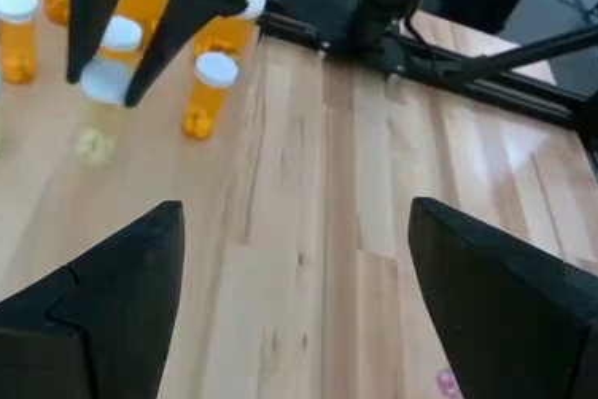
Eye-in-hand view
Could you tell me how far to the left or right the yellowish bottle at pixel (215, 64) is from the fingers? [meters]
0.032 m left

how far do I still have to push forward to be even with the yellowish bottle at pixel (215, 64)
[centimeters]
About 21.9 cm

